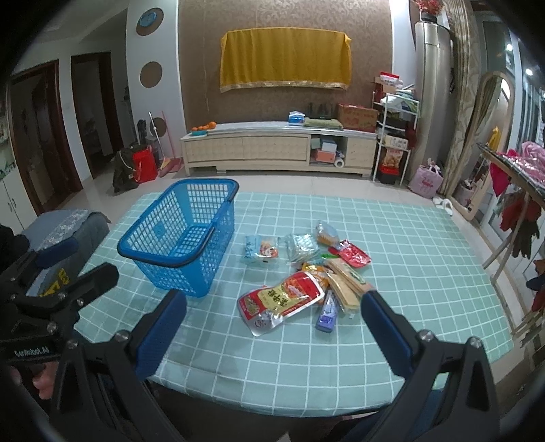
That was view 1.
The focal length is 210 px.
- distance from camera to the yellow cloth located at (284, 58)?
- 132.1 cm
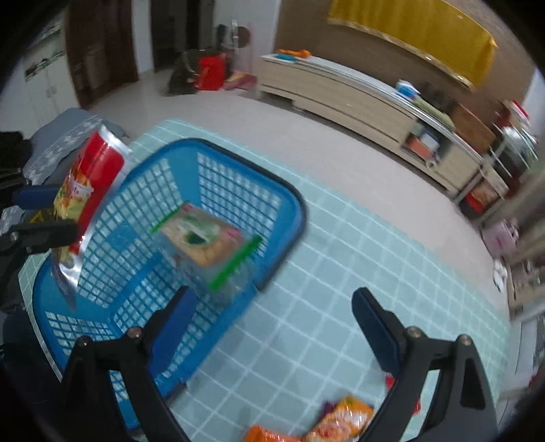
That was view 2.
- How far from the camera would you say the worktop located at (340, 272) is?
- 27.6 cm
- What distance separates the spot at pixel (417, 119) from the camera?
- 92.7 cm
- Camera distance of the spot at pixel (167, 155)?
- 20.5 cm
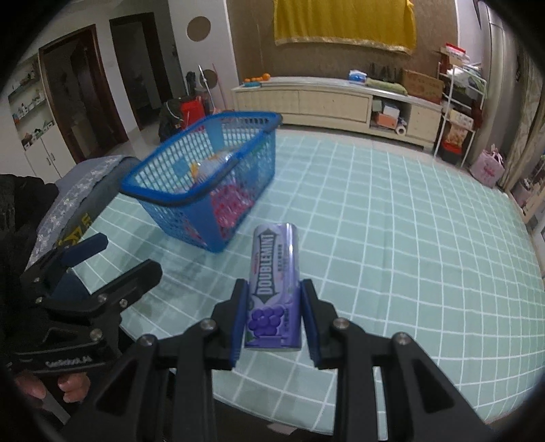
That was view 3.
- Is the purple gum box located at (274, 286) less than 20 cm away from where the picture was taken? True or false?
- true
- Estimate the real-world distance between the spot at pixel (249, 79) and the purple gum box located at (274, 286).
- 188.0 cm
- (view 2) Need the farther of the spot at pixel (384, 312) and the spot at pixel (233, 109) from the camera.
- the spot at pixel (233, 109)
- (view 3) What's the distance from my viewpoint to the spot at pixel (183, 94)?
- 258.6 cm
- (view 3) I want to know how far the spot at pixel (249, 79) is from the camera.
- 143.3 cm
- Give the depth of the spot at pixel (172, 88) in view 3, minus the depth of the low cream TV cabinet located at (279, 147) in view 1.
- 90.4 cm
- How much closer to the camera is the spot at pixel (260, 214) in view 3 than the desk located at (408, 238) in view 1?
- 12.6 cm
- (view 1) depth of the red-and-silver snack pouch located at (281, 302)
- 33.1 cm
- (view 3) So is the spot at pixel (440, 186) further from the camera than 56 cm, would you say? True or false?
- false
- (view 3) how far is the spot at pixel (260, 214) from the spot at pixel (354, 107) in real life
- 141.8 cm
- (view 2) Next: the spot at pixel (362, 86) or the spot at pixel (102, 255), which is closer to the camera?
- the spot at pixel (102, 255)
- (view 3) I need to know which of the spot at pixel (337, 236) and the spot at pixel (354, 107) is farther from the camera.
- the spot at pixel (354, 107)
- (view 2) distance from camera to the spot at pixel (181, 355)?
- 19.5 cm
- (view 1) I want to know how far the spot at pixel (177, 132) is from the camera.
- 184.3 cm
